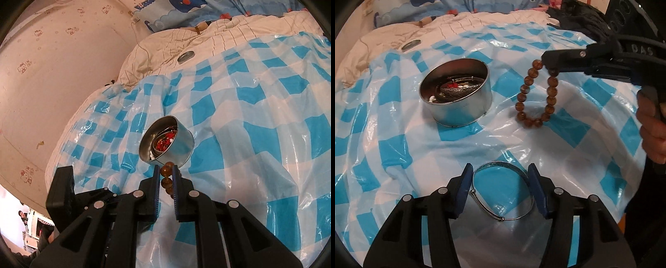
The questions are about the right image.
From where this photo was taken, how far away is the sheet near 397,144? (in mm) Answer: Depth: 138 millimetres.
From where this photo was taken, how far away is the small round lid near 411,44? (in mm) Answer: Depth: 376 millimetres.
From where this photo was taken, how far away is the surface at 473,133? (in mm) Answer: Depth: 155 millimetres.
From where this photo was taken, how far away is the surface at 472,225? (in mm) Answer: Depth: 89 millimetres.
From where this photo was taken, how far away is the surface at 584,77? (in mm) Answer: Depth: 177 millimetres.
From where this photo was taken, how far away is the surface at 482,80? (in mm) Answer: Depth: 179 millimetres.
